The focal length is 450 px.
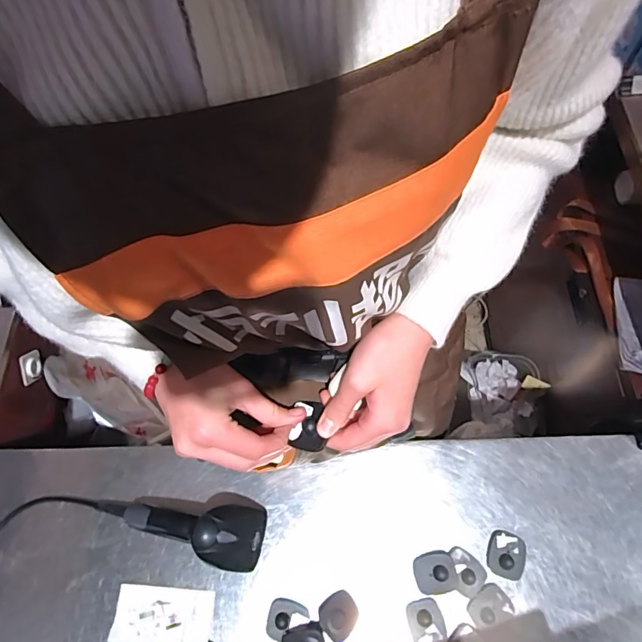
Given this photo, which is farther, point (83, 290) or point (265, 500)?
point (265, 500)

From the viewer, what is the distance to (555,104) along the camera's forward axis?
30.3 centimetres

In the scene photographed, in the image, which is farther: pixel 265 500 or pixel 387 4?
pixel 265 500

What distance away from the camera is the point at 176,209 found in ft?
0.65

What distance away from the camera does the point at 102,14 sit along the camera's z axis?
15.0 cm

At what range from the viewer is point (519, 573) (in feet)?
1.66

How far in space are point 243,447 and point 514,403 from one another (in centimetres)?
94.9

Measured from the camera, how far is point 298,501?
551 millimetres

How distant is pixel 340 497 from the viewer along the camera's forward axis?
1.817 ft

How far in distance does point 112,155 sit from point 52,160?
0.02 m

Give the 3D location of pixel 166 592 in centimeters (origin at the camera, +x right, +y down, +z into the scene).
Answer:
(-17.4, 30.5, 50.7)

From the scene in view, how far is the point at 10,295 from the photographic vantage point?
1.212 ft

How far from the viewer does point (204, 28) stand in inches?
6.04

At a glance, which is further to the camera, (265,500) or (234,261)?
(265,500)

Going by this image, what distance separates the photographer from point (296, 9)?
0.15 metres

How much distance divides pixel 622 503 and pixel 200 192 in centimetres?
60.1

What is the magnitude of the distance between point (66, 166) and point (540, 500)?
1.907 feet

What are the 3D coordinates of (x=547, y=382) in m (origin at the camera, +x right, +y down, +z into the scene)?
(0.549, 0.149, 1.093)

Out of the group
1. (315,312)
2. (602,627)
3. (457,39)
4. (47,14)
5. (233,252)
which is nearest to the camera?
(47,14)

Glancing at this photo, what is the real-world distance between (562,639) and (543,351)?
2.435ft

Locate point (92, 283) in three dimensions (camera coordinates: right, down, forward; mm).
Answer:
(-111, -18, 219)

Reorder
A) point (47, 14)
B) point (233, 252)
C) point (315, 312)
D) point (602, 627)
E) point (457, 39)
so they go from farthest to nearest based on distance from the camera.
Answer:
point (602, 627) > point (315, 312) > point (233, 252) > point (457, 39) > point (47, 14)

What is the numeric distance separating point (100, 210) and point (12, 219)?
0.122ft
